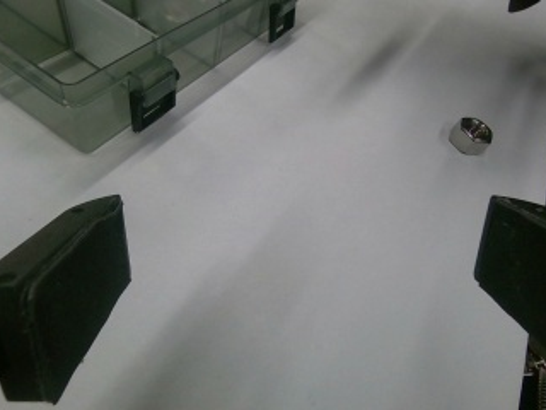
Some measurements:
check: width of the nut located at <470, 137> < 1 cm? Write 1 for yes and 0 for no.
0
